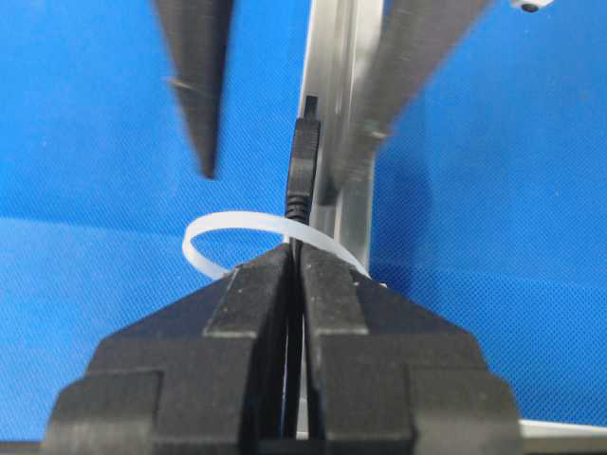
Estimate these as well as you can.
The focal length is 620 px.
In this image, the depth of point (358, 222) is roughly 21 cm.
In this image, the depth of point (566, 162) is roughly 25 cm.
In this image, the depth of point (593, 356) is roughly 21 cm.
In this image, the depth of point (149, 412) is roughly 7 cm.
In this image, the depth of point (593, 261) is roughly 23 cm.
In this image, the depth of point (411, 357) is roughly 8 cm.
